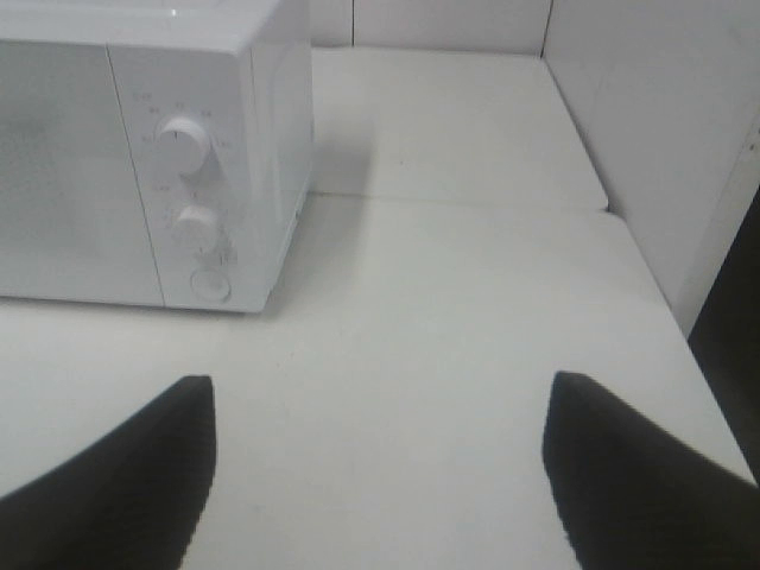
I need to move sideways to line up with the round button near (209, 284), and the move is 14.5 cm to the left.
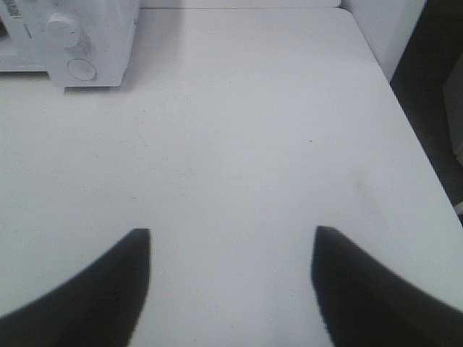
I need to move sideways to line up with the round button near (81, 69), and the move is 19.3 cm to the left.
